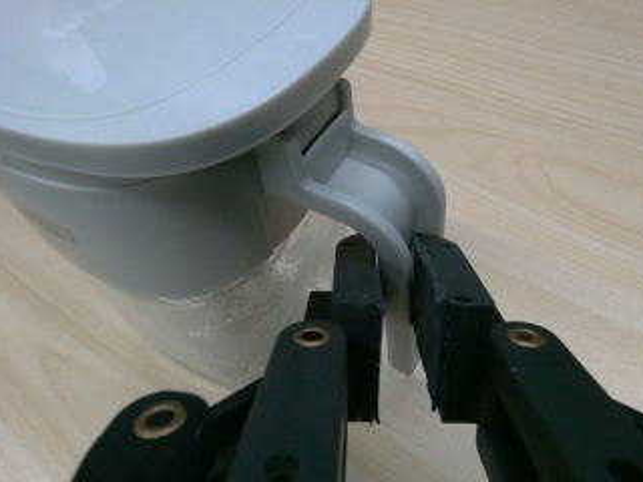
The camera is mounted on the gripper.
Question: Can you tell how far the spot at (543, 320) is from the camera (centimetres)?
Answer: 15.8

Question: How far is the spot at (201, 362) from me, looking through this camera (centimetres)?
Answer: 15.0

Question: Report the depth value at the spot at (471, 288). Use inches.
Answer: 3.1

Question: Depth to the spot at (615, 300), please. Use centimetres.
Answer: 16.0

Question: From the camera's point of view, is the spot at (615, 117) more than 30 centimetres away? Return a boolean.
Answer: false

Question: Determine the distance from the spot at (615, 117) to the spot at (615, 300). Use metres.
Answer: 0.119

